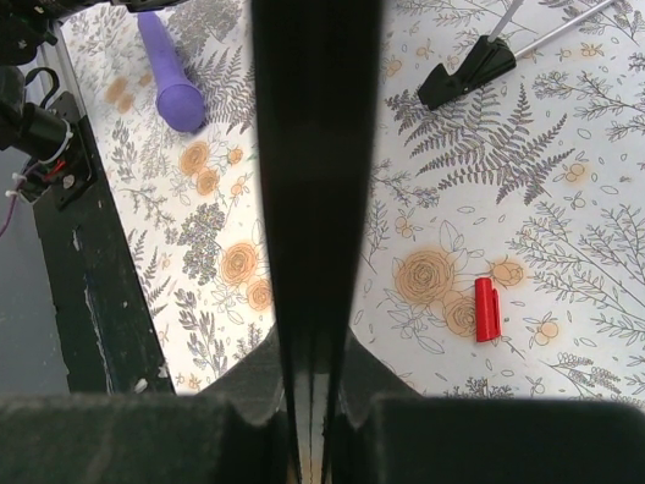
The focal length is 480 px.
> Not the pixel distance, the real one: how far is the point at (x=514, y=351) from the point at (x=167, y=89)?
about 407 mm
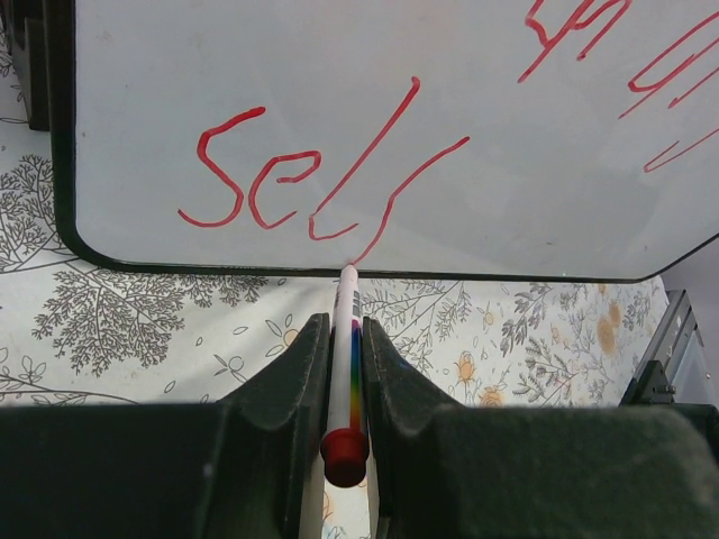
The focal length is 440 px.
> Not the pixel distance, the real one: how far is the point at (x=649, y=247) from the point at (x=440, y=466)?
about 341 mm
